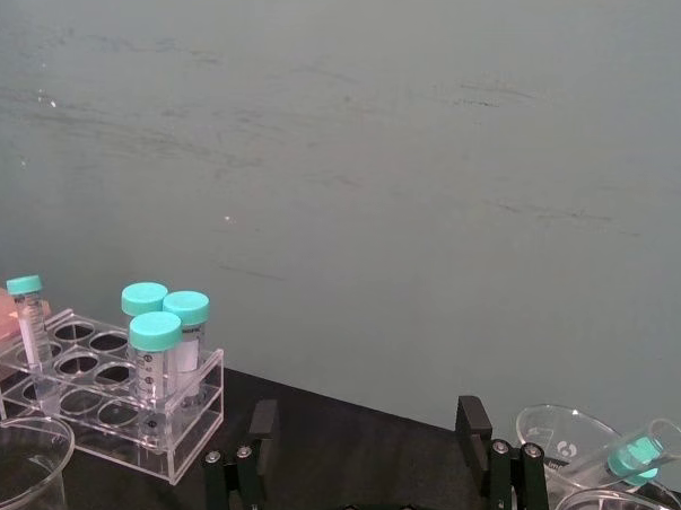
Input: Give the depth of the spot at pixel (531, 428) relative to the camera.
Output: 0.313m
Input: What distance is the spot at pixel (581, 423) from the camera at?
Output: 0.318m
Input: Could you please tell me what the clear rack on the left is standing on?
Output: The clear rack is standing on a black surface.
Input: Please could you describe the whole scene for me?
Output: A dark work surface stands in front of a plain grey wall with some scuff marks. On the left, a clear rack holds tubes with teal caps, with a clear beaker in front of it, and on the right there are more clear containers, one with a tube leaning in it. The black jaws of a gripper show at the bottom edge.
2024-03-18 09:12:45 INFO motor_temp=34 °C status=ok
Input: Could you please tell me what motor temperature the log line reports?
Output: The log line reports a motor temperature of 34 °C.
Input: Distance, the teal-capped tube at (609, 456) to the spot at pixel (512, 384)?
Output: 0.455m
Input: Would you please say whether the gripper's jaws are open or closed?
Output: They are open.
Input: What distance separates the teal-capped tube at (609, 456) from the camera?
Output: 0.263m
